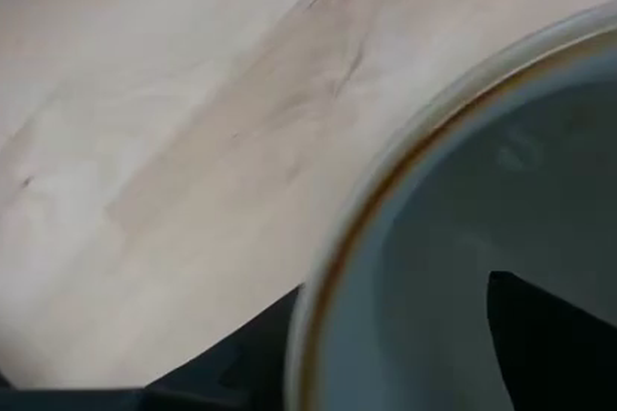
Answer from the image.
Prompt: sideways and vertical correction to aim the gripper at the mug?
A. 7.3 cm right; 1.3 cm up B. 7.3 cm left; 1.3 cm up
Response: A. 7.3 cm right; 1.3 cm up

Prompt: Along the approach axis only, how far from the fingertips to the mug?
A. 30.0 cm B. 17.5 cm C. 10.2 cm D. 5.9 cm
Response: D. 5.9 cm

